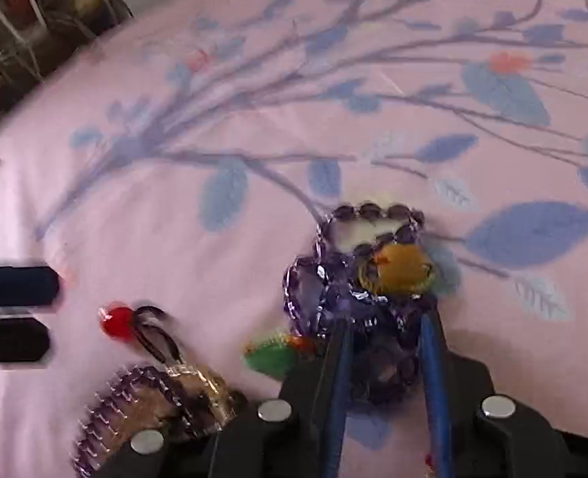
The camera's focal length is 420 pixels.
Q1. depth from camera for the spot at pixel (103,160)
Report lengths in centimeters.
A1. about 26.1 cm

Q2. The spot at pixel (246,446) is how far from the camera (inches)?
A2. about 2.8 in

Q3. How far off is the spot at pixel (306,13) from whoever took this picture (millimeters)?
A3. about 319 mm

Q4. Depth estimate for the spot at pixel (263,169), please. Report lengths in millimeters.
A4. about 198 mm

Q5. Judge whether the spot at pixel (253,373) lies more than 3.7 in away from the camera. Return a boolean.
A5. true

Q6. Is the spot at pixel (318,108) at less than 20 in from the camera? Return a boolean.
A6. true

